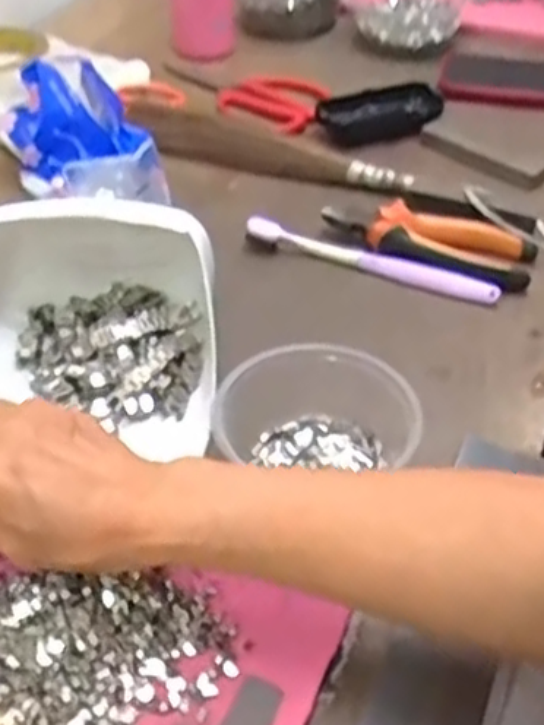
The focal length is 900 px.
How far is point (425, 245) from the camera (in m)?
0.64
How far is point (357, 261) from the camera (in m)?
0.64
